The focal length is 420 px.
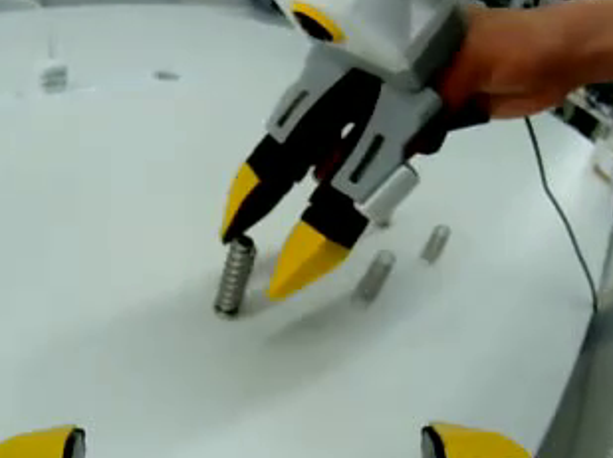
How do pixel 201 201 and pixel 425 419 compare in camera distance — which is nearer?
pixel 425 419

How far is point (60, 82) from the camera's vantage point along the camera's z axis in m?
0.41

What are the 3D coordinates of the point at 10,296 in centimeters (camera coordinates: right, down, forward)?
(-17.7, 4.1, 20.7)

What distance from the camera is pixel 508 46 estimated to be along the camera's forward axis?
0.18m

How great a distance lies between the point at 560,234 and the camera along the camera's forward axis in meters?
0.53

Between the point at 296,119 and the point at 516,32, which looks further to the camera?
the point at 296,119

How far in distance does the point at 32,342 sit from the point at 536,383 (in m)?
0.36

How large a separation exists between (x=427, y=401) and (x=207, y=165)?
278 millimetres

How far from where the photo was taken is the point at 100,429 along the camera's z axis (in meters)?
0.17

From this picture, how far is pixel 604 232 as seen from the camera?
62.1cm

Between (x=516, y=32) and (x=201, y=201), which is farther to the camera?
(x=201, y=201)

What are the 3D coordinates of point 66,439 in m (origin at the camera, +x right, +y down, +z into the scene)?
(-0.057, 0.052, 0.081)

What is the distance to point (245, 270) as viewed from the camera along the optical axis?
0.23 m

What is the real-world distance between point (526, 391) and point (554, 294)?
0.548 ft

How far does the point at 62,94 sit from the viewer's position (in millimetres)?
425

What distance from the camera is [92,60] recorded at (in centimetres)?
53.4

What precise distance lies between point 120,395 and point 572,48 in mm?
300
